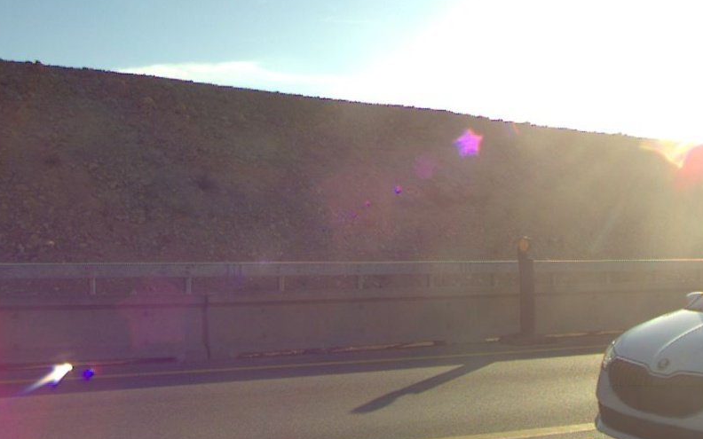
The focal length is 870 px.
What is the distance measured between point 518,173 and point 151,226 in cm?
1247

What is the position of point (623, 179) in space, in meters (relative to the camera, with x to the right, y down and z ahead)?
(8.46, -1.20, 27.89)

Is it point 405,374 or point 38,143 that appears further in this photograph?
point 38,143

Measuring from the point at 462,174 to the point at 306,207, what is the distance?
632cm

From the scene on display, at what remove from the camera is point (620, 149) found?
30241mm

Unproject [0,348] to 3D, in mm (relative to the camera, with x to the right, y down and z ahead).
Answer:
(-3859, 1360, 9370)

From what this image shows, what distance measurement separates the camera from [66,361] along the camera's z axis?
32.1ft

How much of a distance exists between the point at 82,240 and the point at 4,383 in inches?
269

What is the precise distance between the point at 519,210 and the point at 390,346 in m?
11.8

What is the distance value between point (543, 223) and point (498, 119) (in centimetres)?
708

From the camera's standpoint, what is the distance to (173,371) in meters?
9.27

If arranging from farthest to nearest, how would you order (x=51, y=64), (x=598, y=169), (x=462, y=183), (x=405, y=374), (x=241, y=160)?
(x=598, y=169)
(x=462, y=183)
(x=51, y=64)
(x=241, y=160)
(x=405, y=374)

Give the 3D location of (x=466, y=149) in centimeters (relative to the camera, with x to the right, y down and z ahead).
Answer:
(323, -191, 2507)

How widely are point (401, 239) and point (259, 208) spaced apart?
3.09m

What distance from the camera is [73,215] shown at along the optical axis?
15.5 metres

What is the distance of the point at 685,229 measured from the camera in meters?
26.0

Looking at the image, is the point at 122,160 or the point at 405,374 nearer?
the point at 405,374

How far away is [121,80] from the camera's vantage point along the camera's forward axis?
20.8 metres

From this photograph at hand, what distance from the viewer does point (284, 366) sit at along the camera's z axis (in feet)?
31.8

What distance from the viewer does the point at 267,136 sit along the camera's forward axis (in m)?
20.9

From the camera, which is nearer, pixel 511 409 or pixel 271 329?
pixel 511 409

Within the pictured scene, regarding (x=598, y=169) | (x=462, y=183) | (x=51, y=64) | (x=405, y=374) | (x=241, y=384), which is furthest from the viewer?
(x=598, y=169)

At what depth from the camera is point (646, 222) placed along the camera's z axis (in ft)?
82.6
